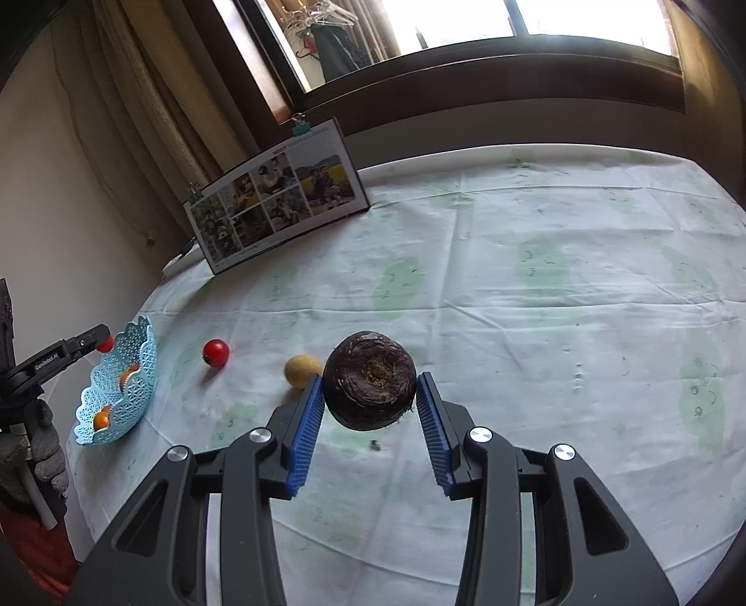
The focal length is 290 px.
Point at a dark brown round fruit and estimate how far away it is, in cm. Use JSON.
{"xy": [369, 383], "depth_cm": 11.0}
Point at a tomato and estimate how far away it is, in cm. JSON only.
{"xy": [216, 352], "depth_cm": 25.0}
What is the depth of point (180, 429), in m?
0.215
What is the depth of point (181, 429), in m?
0.215
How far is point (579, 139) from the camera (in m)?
0.454
